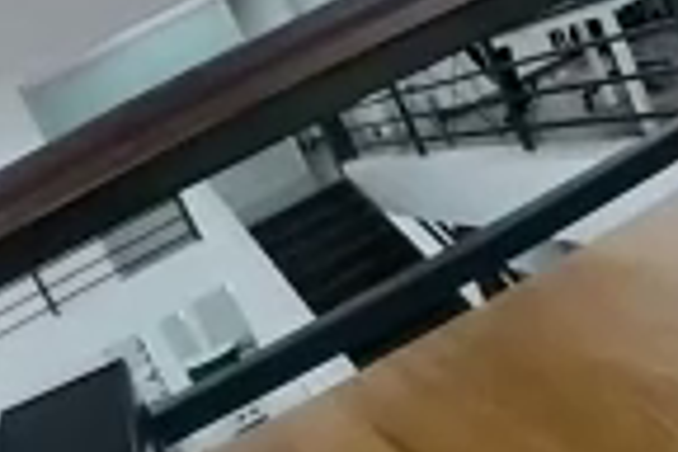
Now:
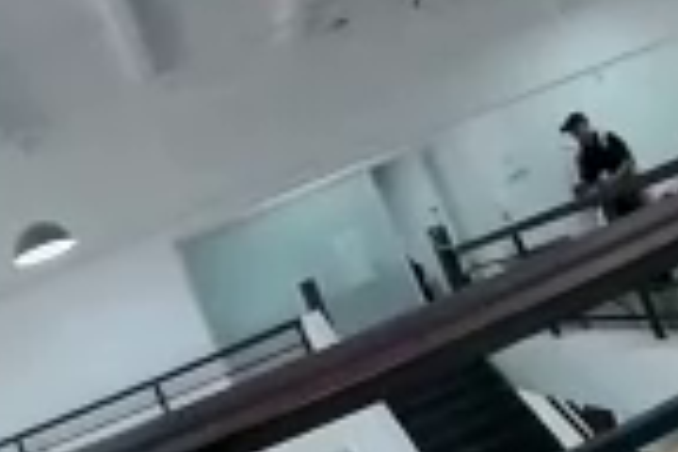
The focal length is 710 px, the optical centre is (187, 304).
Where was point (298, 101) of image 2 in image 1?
out of view
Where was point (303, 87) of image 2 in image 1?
out of view
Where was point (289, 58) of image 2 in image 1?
out of view
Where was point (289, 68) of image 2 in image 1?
out of view
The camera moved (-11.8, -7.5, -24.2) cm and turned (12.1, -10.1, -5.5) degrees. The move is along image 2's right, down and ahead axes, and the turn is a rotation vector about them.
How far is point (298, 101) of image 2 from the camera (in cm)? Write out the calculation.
Same point in image 1: out of view, so can't triangulate
Estimated depth ≈ 610.9 cm
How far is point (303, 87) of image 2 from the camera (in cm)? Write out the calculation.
Same point in image 1: out of view, so can't triangulate
Estimated depth ≈ 610.8 cm
